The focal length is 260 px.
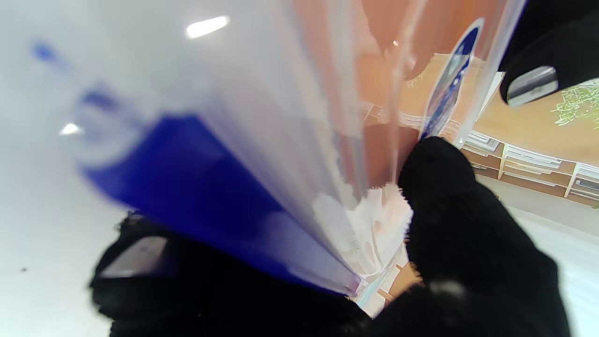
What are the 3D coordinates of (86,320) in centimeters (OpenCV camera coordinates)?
(-8.8, 6.4, 10.8)

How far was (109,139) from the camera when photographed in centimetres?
7.6

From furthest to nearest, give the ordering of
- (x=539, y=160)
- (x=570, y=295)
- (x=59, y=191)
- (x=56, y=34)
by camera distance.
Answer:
(x=539, y=160) → (x=570, y=295) → (x=59, y=191) → (x=56, y=34)

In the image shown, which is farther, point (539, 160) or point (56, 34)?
point (539, 160)

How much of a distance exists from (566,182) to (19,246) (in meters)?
0.783

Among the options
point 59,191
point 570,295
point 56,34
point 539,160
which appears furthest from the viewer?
point 539,160

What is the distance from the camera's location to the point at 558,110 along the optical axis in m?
0.569

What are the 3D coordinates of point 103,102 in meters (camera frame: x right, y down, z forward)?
(-0.053, -0.020, 0.071)

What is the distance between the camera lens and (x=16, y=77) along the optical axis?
0.063m

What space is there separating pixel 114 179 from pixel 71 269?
4.4cm

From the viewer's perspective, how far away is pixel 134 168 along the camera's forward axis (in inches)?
3.26

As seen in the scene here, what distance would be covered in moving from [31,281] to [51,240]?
0.016m

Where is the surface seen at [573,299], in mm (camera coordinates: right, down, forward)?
(449, 202, 396)

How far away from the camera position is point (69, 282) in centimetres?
9.6

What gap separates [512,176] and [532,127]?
0.126 m

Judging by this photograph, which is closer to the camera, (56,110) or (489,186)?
(56,110)

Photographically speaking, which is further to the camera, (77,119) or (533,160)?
(533,160)

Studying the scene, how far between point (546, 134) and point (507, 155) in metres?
0.084

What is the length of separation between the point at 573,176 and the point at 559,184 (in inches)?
1.13

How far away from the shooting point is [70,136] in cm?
7.2

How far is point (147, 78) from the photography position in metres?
0.075

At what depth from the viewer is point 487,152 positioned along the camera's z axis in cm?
63.6

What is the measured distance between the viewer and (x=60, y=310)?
98mm
